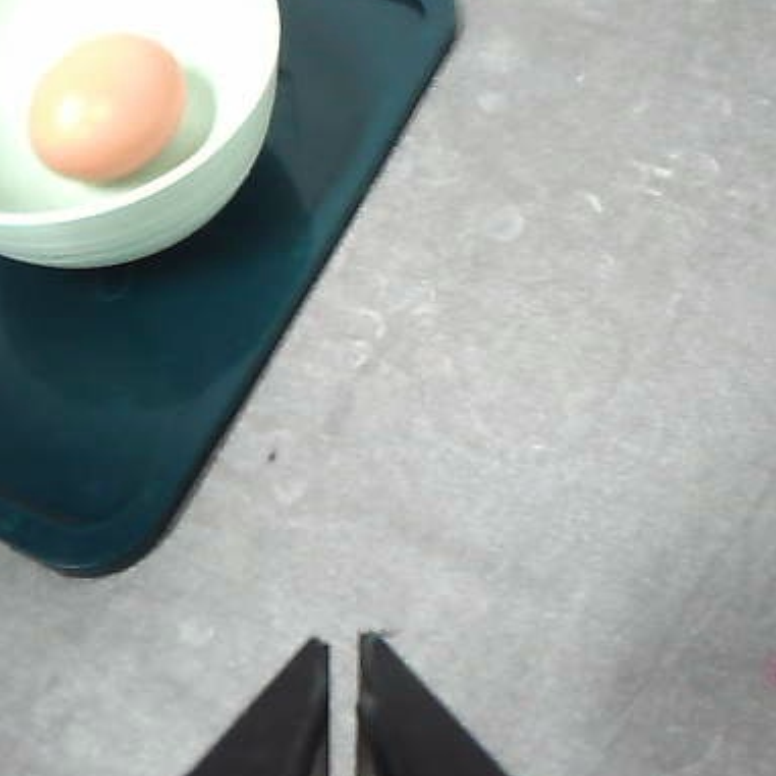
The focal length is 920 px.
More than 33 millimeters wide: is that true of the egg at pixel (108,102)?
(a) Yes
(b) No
a

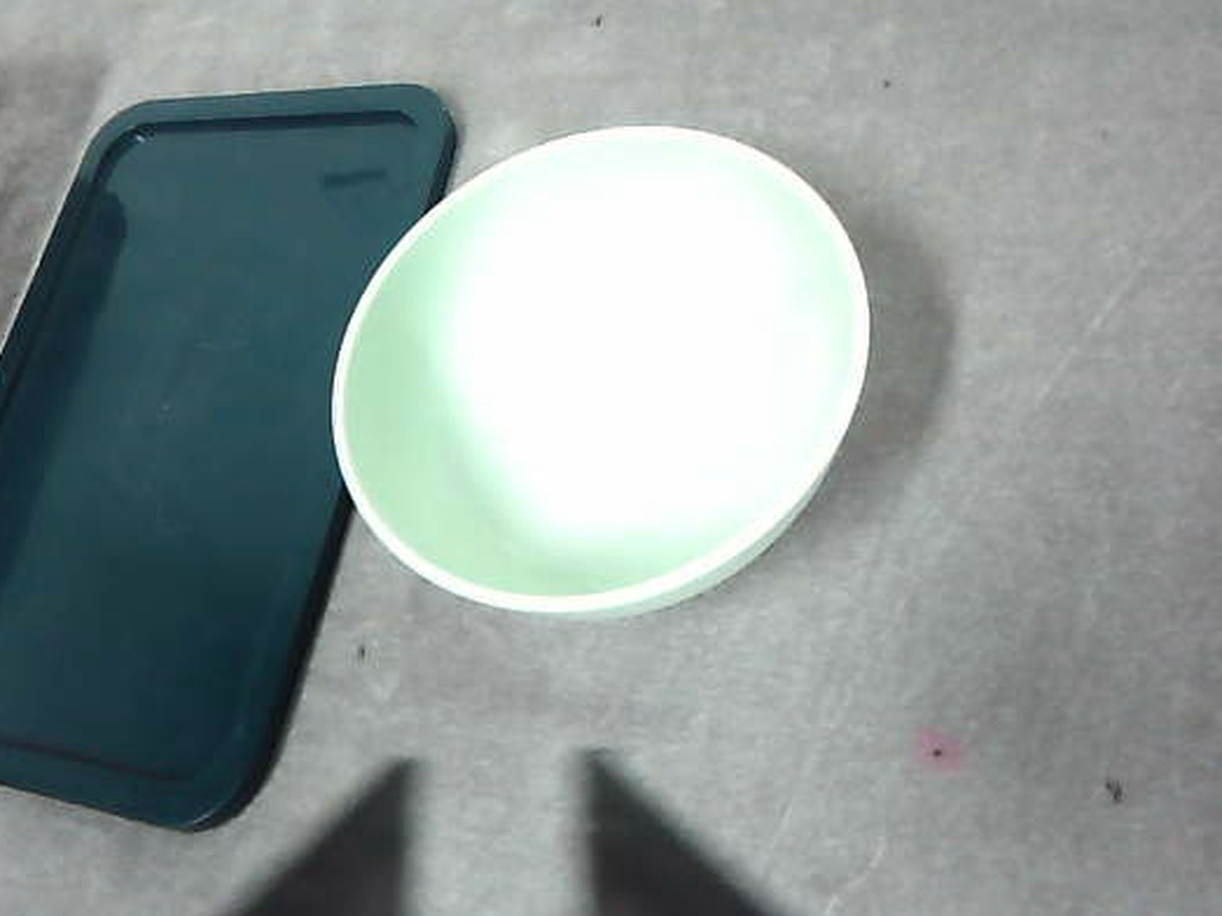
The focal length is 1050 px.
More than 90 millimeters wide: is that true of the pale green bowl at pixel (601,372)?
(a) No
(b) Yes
b

